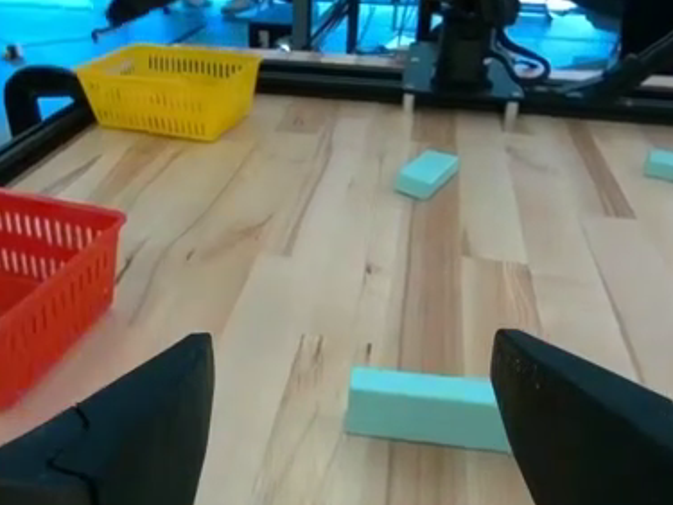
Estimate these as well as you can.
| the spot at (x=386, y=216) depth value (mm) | 438 |
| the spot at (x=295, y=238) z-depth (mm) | 408 |
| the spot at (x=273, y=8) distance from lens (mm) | 2638 |
